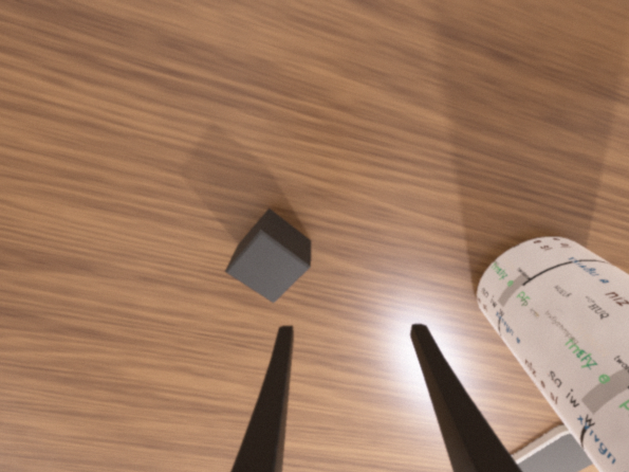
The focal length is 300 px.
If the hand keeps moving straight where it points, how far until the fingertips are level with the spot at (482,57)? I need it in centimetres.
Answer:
Roughly 8.0 cm ahead of the tips.
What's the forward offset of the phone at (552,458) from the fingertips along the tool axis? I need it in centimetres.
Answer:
7.3 cm more.
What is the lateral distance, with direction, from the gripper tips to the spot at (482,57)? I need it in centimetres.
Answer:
For the spot at (482,57): 6.1 cm to the right.
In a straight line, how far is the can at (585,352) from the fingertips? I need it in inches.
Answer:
About 3.7 in straight-line.
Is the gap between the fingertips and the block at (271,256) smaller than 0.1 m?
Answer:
yes
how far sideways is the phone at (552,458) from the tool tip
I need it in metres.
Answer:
Best guess: 0.209 m to the right.
